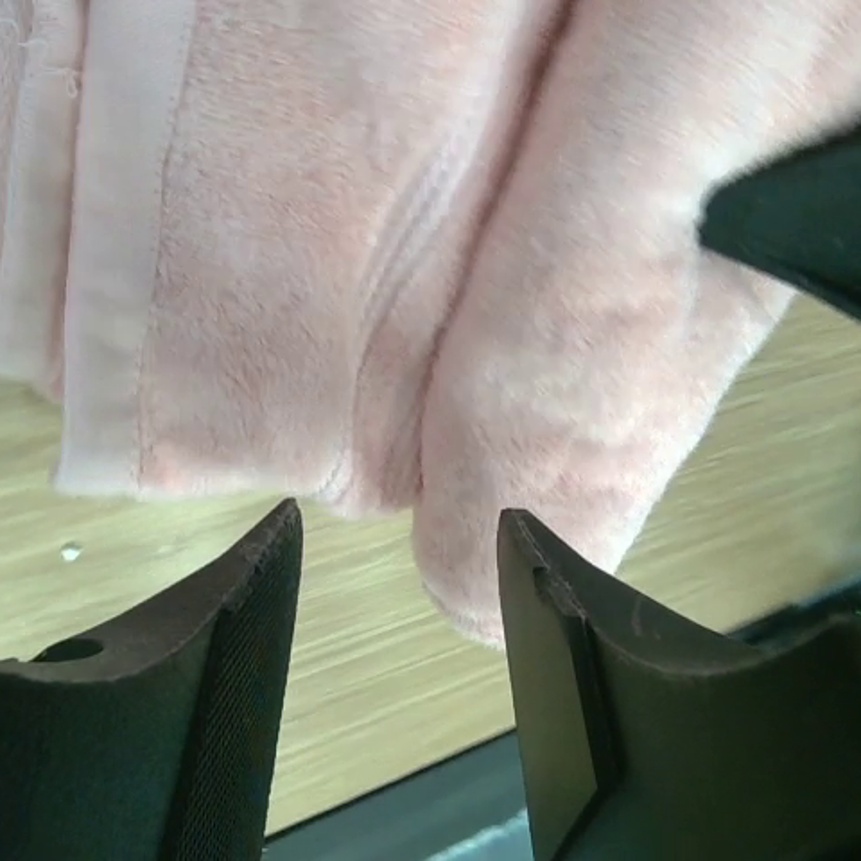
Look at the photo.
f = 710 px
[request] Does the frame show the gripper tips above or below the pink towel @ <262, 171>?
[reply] In the frame, the gripper tips are below the pink towel @ <262, 171>.
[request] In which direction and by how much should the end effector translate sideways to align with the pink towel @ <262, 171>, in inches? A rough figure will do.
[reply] Maybe 1 in left.
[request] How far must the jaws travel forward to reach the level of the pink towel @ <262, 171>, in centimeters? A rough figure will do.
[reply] About 5 cm along the axis.
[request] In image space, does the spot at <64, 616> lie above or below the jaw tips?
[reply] The spot at <64, 616> appears below the jaw tips in the picture.
